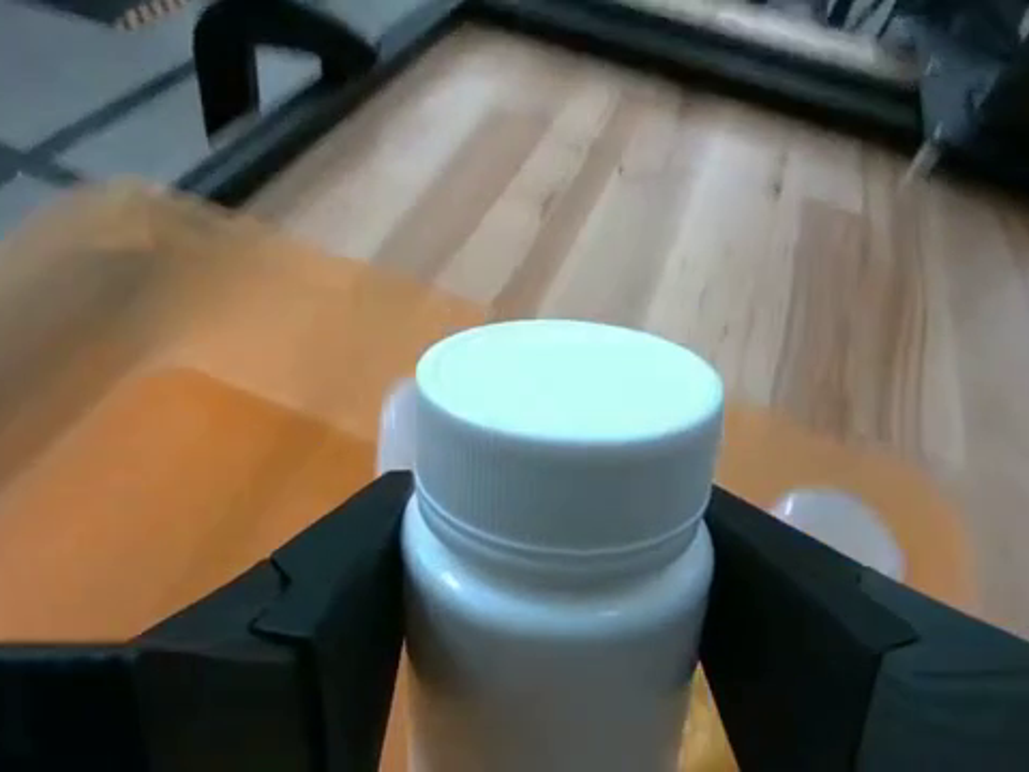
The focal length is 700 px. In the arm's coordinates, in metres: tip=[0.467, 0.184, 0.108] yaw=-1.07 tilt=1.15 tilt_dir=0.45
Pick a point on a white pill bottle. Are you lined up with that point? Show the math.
White pill bottle: pixel (562, 494)
Going straight down, the gripper lands at: (553, 512)
Gap right in the image ≈ -0.006 m
Gap up in the image ≈ -0.019 m (measured in the arm's xy plane; from this camera angle, the point appears above the landing spot)
Image right, in the arm's axes = (cos(yaw), sin(yaw)) = (cos(-1.07), sin(-1.07)) = (0.480, -0.877)
Image up, in the arm's axes = (-sin(yaw), cos(yaw)) = (0.877, 0.480)
Move = gap right · image right + gap up · image up = -0.006 · (0.480, -0.877) + (-0.019) · (0.877, 0.480) = (-0.020, -0.004) m
Goal = tip + move = (0.467, 0.184) + (-0.020, -0.004) = (0.447, 0.180) m
Length of the move = √((-0.020)² + (-0.004)²) = 0.02040 m
Lined up (within 0.02 m)? 0.02040 ≥ 0.02, so no
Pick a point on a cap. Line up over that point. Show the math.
Cap: pixel (549, 451)
Going straight down, the gripper lands at: (553, 512)
Gap right in the image ≈ -0.008 m
Gap up in the image ≈ -0.016 m (measured in the arm's xy plane; from this camera angle, the point appears above the landing spot)
Image right, in the arm's axes = (cos(yaw), sin(yaw)) = (cos(-1.07), sin(-1.07)) = (0.480, -0.877)
Image up, in the arm's axes = (-sin(yaw), cos(yaw)) = (0.877, 0.480)
Move = gap right · image right + gap up · image up = -0.008 · (0.480, -0.877) + (-0.016) · (0.877, 0.480) = (-0.018, -0.001) m
Goal = tip + move = (0.467, 0.184) + (-0.018, -0.001) = (0.449, 0.183) m
Length of the move = √((-0.018)² + (-0.001)²) = 0.018 m
Lined up before moving (within 0.02 m)? 0.018 < 0.02, so yes
